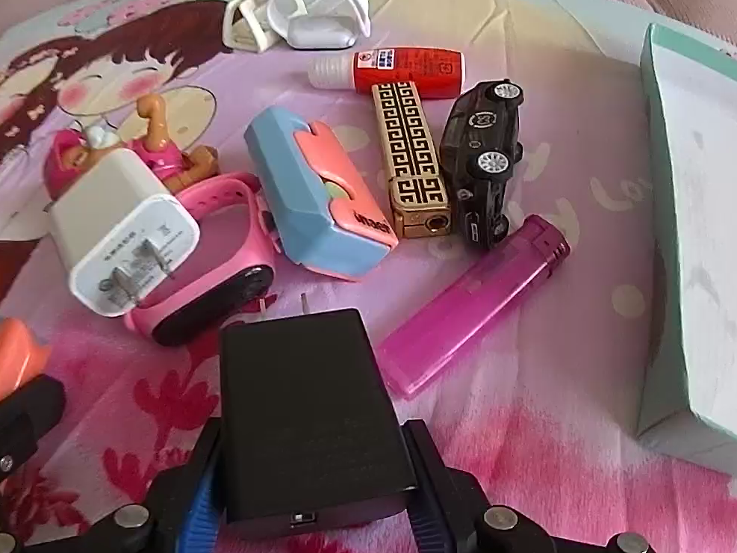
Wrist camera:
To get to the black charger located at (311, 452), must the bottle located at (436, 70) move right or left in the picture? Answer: left
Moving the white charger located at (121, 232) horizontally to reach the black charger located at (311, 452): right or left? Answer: right
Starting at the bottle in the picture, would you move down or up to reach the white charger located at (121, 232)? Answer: down
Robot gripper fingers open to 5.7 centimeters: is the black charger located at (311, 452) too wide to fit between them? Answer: No.
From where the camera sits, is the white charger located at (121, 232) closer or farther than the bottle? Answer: closer
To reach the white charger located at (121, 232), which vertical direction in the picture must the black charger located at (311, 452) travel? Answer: up
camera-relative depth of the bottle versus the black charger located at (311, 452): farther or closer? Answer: farther
